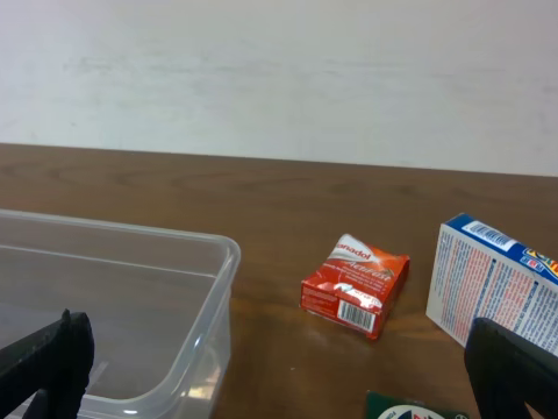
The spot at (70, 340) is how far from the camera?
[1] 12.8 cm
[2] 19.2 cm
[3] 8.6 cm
[3] 8.6 cm
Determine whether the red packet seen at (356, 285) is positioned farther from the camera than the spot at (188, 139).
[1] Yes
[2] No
[2] No
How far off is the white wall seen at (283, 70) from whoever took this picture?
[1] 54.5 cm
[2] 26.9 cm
[1] 54.5 cm
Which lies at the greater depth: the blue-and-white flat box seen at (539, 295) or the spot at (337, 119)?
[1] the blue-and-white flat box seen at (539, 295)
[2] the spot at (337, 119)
[2] the spot at (337, 119)
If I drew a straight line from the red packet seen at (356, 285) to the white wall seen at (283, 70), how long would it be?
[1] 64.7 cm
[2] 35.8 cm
[2] 35.8 cm
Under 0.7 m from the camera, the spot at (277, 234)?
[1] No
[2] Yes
[2] Yes
